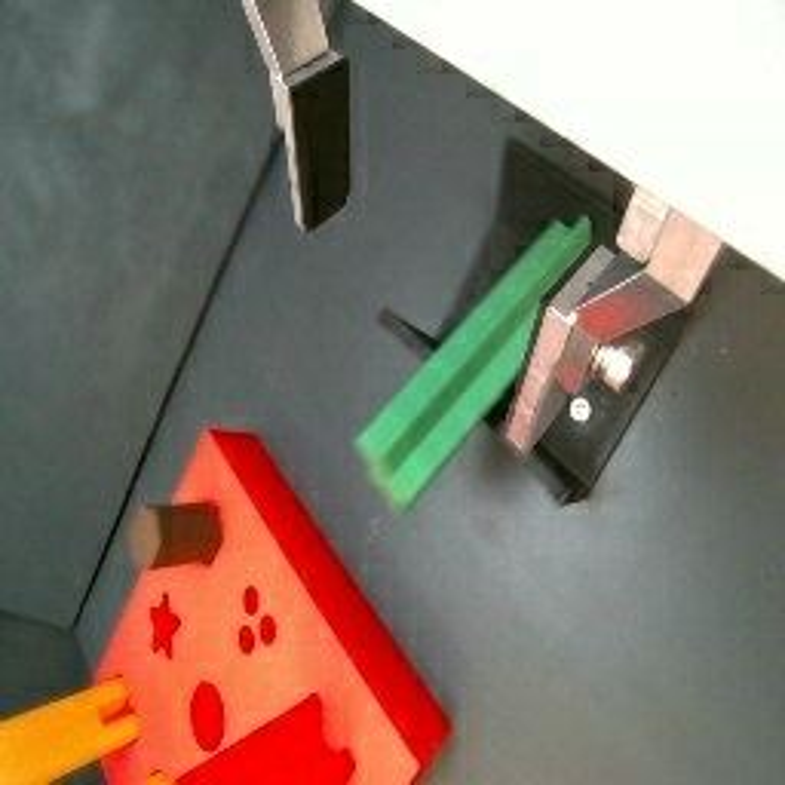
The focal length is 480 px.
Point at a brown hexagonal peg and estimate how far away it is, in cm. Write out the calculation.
Location: (160, 535)
Edges: (132, 539), (220, 533)
Apparent size = √((220 − 132)² + (539 − 533)²) = 88 px
Actual size ≈ 5.7 cm
Depth = focal length × actual size ÷ apparent size = 480 × 5.7 ÷ 88 = 31.1 cm
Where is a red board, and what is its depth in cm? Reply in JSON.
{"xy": [265, 660], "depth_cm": 31.6}
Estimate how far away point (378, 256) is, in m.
0.36
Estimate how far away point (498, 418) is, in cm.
24.5
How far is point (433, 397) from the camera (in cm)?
22.1
